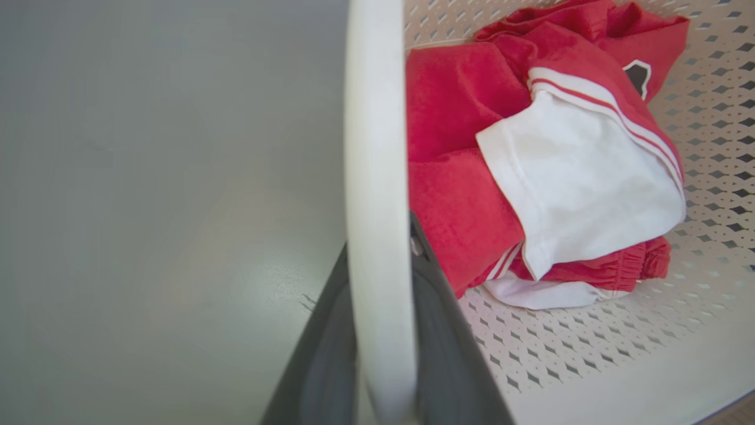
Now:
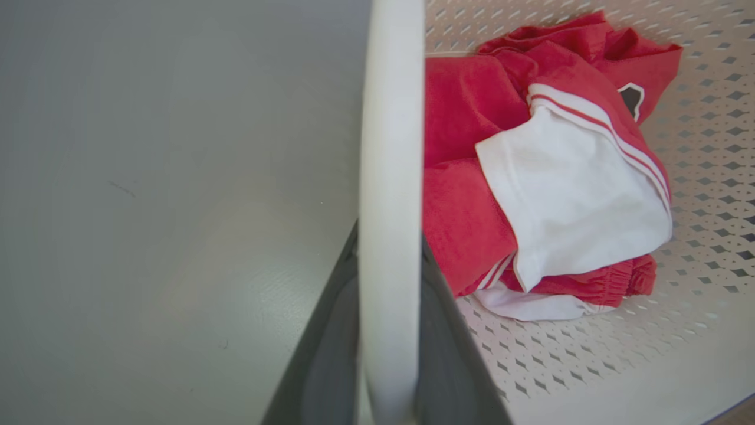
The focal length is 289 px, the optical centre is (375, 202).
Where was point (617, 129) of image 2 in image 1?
[623, 109]
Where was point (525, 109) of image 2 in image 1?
[526, 94]
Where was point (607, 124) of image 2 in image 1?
[613, 104]
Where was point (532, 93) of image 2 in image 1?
[532, 77]
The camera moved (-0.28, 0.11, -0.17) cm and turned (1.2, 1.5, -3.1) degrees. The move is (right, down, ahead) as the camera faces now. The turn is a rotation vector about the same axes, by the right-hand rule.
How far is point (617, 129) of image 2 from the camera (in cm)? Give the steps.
Match in image 1: (623, 109)
Lens distortion: too large to triangulate
Depth by eye ≈ 16.5 cm
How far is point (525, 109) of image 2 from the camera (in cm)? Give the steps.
Match in image 1: (526, 94)
Lens distortion: small
Without the rotation = (526, 94) rotated by (-1.2, -1.5, 3.1) degrees = (521, 110)
Shift in x = 521 - 525 = -4 px, too small to triangulate
Depth by eye ≈ 16.6 cm
